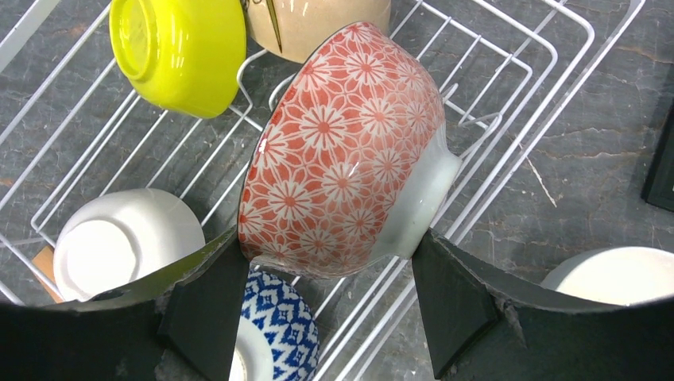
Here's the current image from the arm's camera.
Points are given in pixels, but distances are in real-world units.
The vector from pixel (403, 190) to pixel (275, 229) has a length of 4cm.
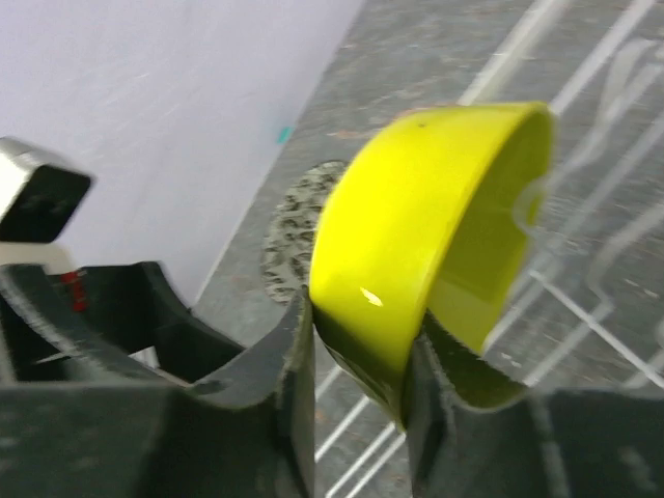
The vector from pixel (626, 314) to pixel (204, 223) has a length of 53cm.
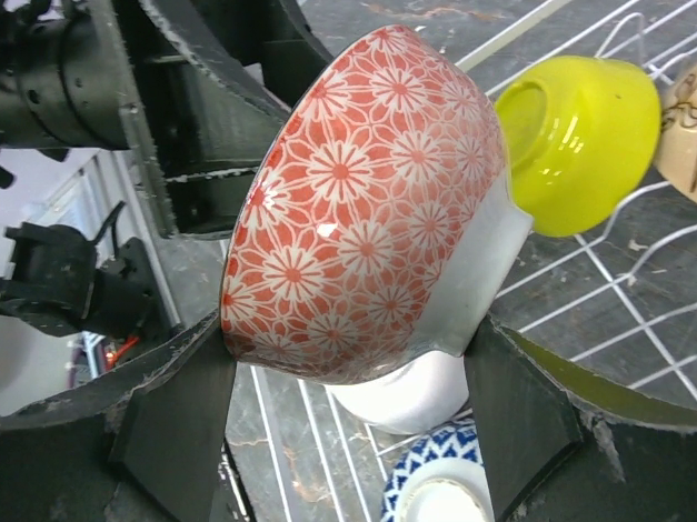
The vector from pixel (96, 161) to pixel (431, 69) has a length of 71cm.
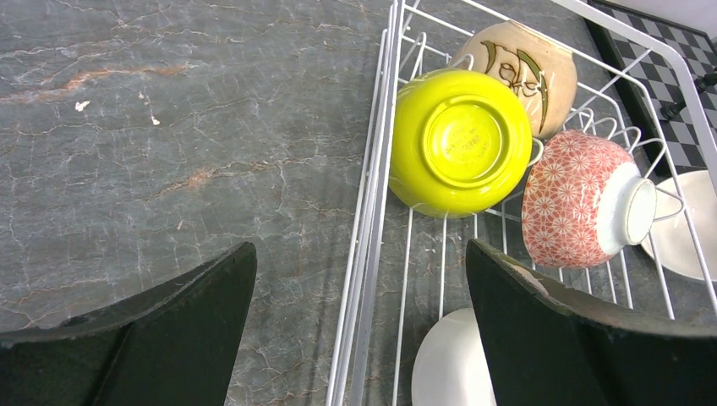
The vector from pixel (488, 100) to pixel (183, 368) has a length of 21cm.
